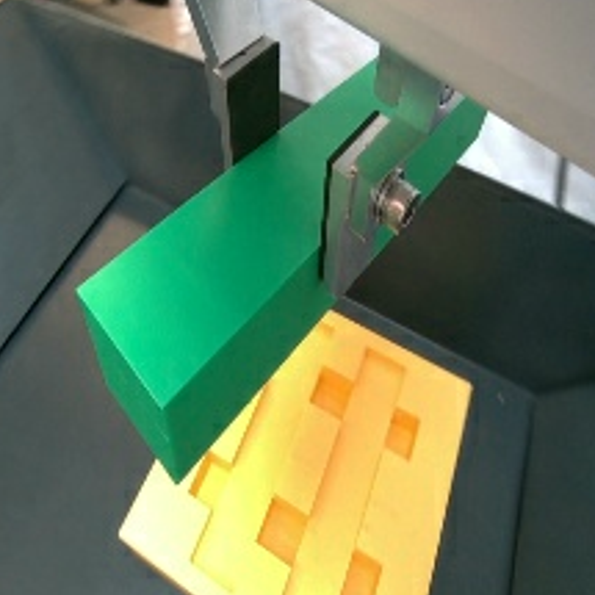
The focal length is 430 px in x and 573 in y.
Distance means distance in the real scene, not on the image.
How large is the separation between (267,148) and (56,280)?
1.491 ft

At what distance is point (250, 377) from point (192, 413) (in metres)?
0.020

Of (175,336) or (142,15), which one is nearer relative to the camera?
(175,336)

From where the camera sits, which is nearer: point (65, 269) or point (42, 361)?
point (42, 361)

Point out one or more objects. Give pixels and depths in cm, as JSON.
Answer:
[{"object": "board", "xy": [424, 582], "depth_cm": 32.9}]

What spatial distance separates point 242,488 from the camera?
36.3cm

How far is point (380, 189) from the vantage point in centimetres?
10.6

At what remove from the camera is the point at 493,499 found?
41.8 cm

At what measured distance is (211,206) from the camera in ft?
0.428

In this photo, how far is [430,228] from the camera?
42.2 cm

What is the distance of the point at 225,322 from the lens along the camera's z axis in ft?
0.349

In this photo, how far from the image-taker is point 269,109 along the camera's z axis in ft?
0.467

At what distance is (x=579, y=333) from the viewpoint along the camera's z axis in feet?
1.343

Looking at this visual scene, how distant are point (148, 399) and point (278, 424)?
30.1 centimetres

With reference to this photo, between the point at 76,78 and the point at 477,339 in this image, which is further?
the point at 76,78

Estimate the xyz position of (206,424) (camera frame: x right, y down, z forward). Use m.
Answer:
(-0.024, 0.025, 0.110)

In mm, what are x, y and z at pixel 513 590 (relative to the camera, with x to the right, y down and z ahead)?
(185, 189, 374)

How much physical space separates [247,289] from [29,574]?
1.254 feet
